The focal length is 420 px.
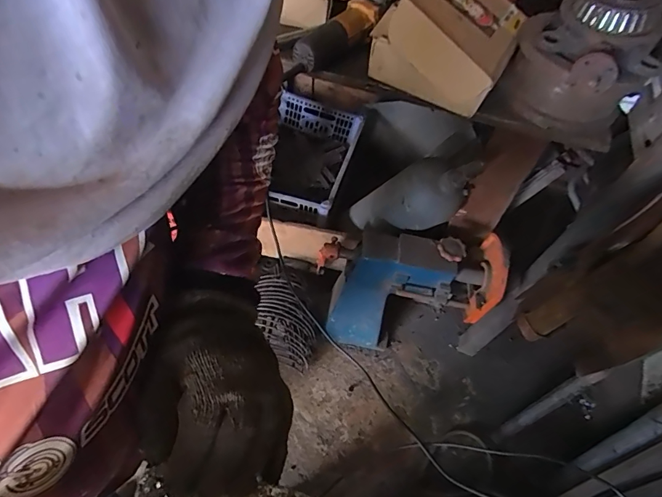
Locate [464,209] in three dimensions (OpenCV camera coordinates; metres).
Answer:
(0.325, -0.093, 1.043)

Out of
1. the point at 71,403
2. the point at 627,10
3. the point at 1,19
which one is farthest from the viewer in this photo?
the point at 627,10

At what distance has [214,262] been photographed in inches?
13.51

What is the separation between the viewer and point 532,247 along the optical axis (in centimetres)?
117.0

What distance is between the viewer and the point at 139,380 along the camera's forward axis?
0.944 ft

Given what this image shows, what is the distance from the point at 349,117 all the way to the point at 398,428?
1.020 meters

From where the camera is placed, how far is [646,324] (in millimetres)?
714

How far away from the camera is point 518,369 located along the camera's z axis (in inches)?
51.47

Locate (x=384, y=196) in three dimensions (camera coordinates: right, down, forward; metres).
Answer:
(0.134, -0.127, 1.072)

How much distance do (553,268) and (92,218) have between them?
0.860 m

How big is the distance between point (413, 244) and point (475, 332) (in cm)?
38.3

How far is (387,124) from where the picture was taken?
1525 millimetres

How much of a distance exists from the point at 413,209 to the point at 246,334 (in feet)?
2.293

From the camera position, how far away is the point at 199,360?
0.284 metres

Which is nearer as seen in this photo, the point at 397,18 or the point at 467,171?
the point at 397,18

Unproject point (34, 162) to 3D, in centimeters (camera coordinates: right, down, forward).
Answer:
(-11.2, -3.2, 15.7)

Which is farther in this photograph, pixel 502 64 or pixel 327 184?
pixel 327 184

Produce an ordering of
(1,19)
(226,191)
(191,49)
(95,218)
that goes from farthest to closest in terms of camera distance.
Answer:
(226,191)
(191,49)
(95,218)
(1,19)

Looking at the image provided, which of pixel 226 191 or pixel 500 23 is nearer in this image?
pixel 226 191

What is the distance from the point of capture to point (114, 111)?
165 millimetres

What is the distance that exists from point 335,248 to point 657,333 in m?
0.643

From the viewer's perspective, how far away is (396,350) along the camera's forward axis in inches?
51.46

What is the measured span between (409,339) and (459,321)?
0.172 m
